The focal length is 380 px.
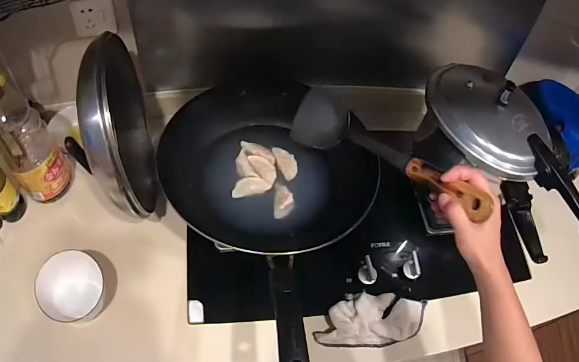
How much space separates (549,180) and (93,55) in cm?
73.3

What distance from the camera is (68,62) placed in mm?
654

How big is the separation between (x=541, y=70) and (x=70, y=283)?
1177mm

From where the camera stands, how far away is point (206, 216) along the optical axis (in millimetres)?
598

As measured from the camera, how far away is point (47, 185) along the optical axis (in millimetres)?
618

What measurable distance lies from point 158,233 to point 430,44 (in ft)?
2.566

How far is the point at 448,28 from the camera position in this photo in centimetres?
87.5

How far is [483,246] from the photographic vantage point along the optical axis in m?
0.350

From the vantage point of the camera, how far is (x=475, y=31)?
87.5 centimetres

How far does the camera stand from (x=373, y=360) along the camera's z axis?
574 millimetres

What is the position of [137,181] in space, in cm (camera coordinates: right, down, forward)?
(-31.2, -0.2, 73.1)

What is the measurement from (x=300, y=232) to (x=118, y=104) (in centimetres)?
43.1

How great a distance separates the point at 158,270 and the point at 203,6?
63.7 centimetres

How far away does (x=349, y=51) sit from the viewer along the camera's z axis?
0.840m

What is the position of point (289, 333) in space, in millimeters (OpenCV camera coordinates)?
(2, 173, 404)

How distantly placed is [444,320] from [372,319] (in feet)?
0.516

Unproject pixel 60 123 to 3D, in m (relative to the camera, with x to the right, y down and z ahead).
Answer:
(-0.515, -0.141, 0.733)

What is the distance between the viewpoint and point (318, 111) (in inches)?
24.06
